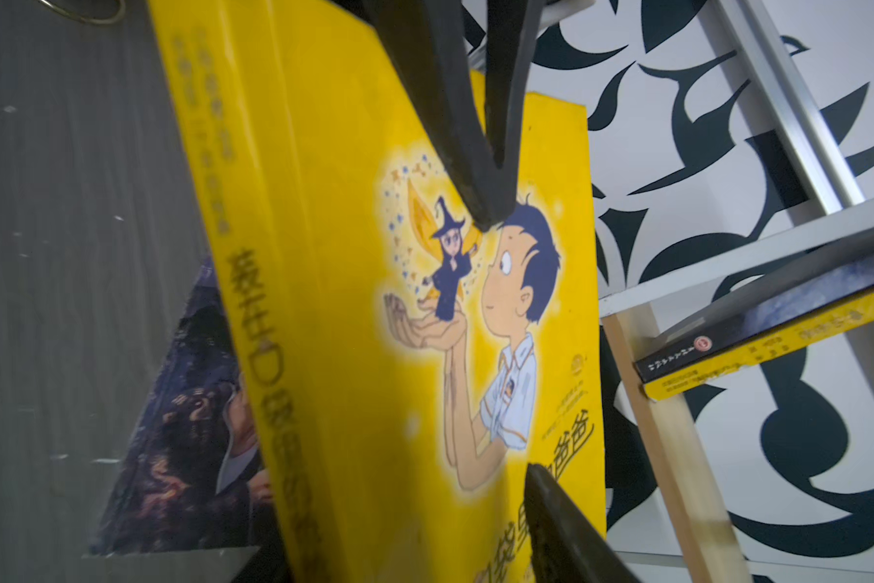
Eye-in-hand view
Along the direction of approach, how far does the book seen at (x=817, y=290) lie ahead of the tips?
91 millimeters
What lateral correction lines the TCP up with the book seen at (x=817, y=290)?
right: 193 millimeters
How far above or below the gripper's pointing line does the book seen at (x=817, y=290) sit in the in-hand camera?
up: 13 millimeters
